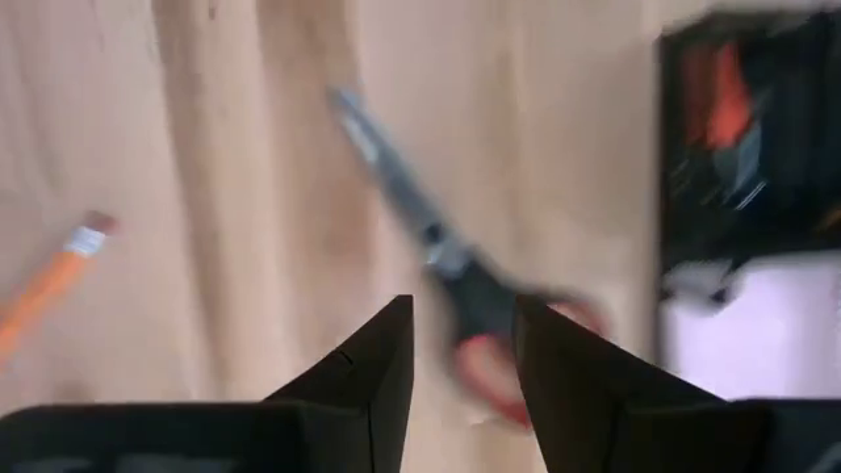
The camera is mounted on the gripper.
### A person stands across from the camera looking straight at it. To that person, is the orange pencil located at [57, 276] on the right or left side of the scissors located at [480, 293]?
right

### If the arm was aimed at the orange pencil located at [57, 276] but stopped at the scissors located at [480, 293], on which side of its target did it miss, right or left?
right

